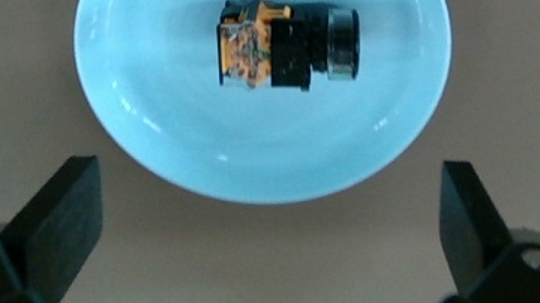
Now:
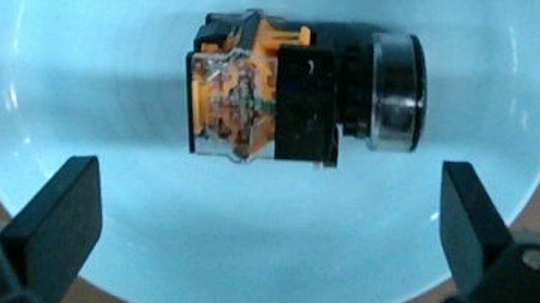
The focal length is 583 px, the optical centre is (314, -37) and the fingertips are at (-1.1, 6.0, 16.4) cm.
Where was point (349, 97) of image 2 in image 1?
[314, 47]
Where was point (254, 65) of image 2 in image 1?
[256, 30]
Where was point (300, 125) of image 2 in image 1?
[286, 65]
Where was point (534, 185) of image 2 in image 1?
[435, 103]
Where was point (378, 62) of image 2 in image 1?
[331, 27]
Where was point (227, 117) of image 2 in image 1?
[241, 62]
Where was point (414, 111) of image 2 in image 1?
[353, 55]
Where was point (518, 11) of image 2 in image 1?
out of view
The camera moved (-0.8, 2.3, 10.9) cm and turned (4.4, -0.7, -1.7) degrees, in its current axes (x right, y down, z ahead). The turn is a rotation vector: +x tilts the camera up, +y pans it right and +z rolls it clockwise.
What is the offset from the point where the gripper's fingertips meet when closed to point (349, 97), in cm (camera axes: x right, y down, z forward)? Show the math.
Match in image 1: (314, 47)
Lens distortion: small
Corrected for the turn = (314, 47) rotated by (-4.4, 0.7, 1.7) degrees = (318, 93)
Shift in x = 318 - 349 = -31 px
Pixels from centre = 318 - 314 = 4 px
Depth = (focal length · move right - pixels from centre · move ahead) / shift = (583 · (-0.8) - 4 · 10.9) / (-31) = (-466.4 - 43.6) / (-31) = -510 / (-31) = 16.5 cm
Right of the camera = (x - centre x) · depth / focal length = (349 - 314) · 16.5 / 583 = 1.0 cm
Down from the camera = (y - centre y) · depth / focal length = (97 - (-37)) · 16.5 / 583 = 3.8 cm
From the fingertips = (right, down, depth) - fingertips = (1.0, 3.8, 16.5) - (-1.1, 6.0, 16.4) = (2.1, -2.2, 0.1) cm
Between the fingers? no
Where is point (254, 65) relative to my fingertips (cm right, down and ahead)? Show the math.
Match in image 1: (256, 30)
Lens distortion: small
Corrected for the turn = (256, 30) rotated by (-4.4, 0.7, 1.7) degrees = (260, 74)
Shift in y = 74 - 65 = 9 px, too small to triangulate
Estimated depth ≈ 16.8 cm
Right of the camera = (x - centre x) · depth / focal length = (254 - 314) · 16.8 / 583 = -1.7 cm
Down from the camera = (y - centre y) · depth / focal length = (65 - (-37)) · 16.8 / 583 = 2.9 cm
From the fingertips = (right, down, depth) - fingertips = (-1.7, 2.9, 16.8) - (-1.1, 6.0, 16.4) = (-0.6, -3.1, 0.4) cm
Between the fingers? no
